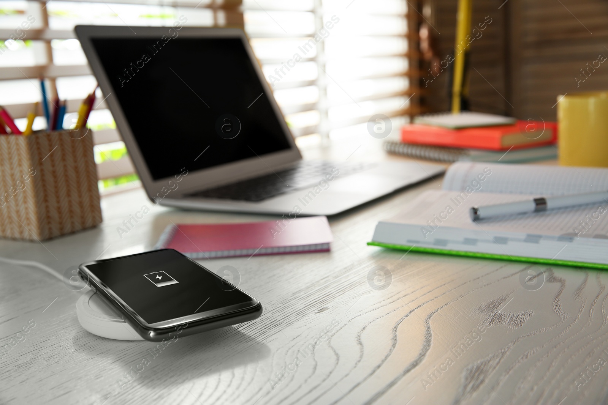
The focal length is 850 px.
| proximity winner the colored pencil at 45,103 vs the smartphone at 168,294 | The smartphone. |
| true width of the smartphone at 168,294 | 65 mm. |
| the laptop screen at 190,101 longest dimension | 250 mm. |
| depth of the laptop at 220,126 | 980 mm. |
| depth reading for the laptop keyboard at 281,180 | 948 mm. |
| the laptop screen at 190,101 compared to the coral colored book at 248,238, nearer | The coral colored book. |
| true width of the colored pencil at 45,103 | 6 mm. |
